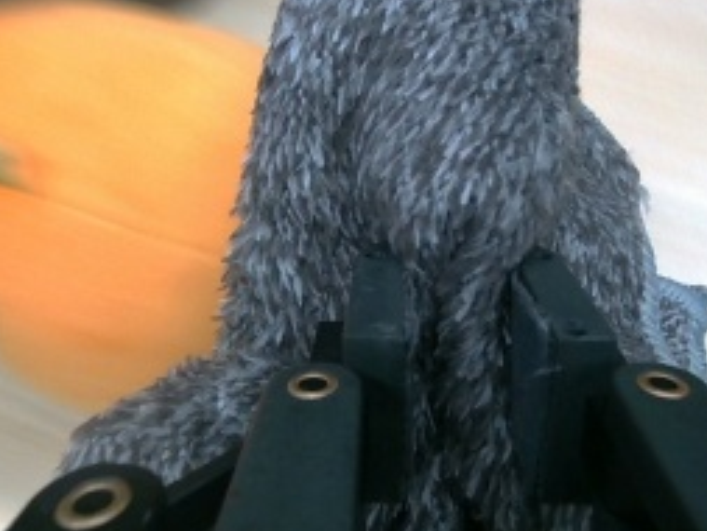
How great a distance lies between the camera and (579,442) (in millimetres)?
73

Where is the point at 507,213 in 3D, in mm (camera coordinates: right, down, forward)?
(22, -7, 85)

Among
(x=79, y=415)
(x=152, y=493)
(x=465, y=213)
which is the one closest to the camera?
(x=152, y=493)

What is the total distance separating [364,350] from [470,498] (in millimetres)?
29

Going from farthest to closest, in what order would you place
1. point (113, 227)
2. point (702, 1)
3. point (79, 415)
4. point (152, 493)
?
1. point (702, 1)
2. point (79, 415)
3. point (113, 227)
4. point (152, 493)

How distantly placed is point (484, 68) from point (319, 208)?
0.106 ft

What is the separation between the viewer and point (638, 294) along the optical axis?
0.101m

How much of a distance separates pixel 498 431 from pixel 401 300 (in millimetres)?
24

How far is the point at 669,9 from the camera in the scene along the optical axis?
0.298 m

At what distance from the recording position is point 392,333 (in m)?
0.072

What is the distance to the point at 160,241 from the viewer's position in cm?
12.9

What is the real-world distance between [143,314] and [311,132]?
0.199 ft

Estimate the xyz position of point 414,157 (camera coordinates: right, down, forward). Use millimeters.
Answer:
(9, -16, 87)

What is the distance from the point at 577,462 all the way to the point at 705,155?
235 mm

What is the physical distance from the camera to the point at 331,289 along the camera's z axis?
9.1 centimetres

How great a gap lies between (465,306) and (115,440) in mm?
50

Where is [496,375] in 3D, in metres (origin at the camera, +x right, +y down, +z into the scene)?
(0.020, 0.016, 0.085)

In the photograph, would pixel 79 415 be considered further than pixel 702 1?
No

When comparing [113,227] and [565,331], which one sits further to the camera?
[113,227]

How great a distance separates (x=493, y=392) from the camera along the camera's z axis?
0.085 m

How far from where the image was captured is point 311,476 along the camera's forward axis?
2.18 inches

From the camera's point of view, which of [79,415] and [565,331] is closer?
[565,331]

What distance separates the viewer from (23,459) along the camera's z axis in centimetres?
21.2
